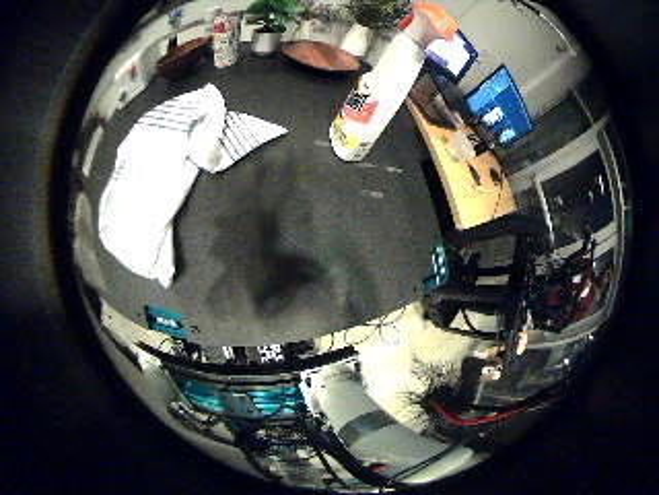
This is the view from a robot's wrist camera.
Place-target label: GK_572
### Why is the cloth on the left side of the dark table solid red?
It isn't red; the cloth is white with dark stripes.

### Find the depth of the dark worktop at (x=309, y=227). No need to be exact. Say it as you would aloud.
twenty-two centimetres

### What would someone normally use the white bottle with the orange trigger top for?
Spraying liquid, usually for cleaning

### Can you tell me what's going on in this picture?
A round fisheye view shows a dark tabletop with a cloth, a spray bottle, brownish dishes and potted plants, with a desk and lit screens in the room beyond.

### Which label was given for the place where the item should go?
GK_572

